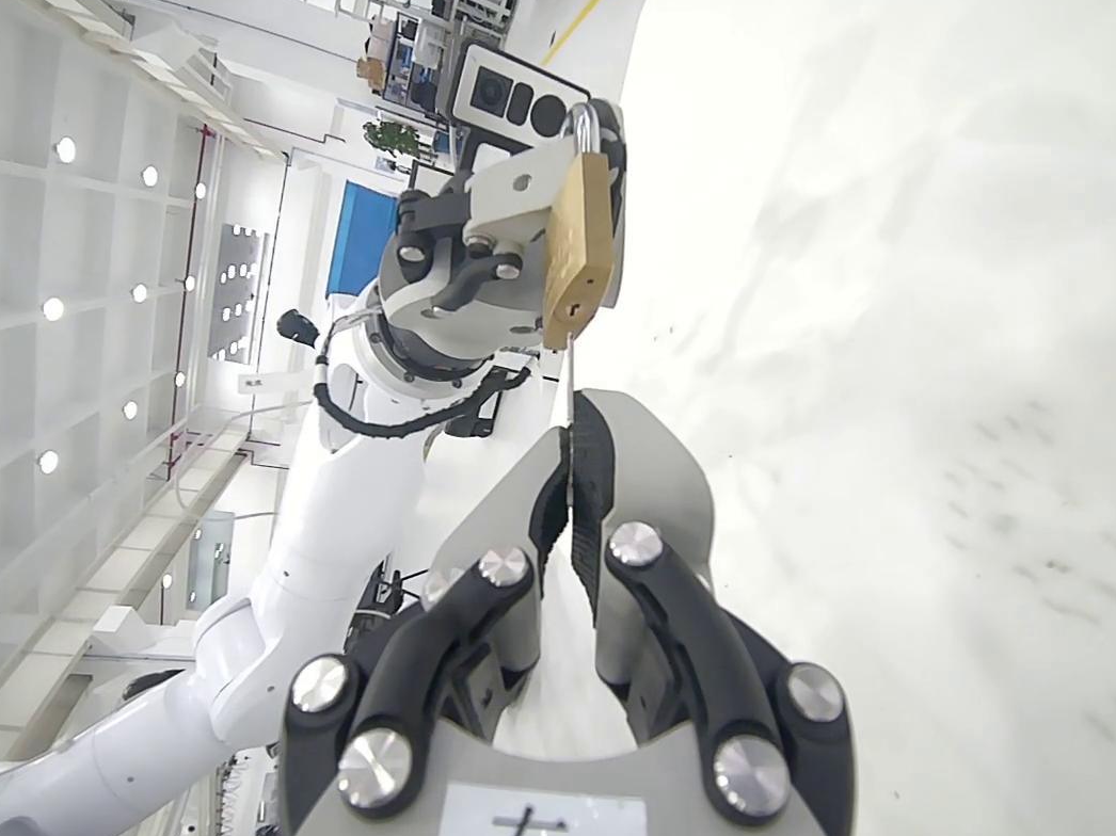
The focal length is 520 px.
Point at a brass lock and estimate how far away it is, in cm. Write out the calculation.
Location: (580, 231)
Endpoints: (576, 334), (581, 151)
Span in pixels = sqrt((581 - 576)**2 + (334 - 151)**2) = 183 px
True span ~ 4.5 cm
Depth = focal length * true span / span in pixels = 520 * 4.5 / 183 = 12.8 cm
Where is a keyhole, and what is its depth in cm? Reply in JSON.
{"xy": [580, 305], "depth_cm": 13.2}
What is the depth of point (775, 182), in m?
0.303
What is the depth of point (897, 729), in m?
0.196
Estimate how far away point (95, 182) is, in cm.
386.3
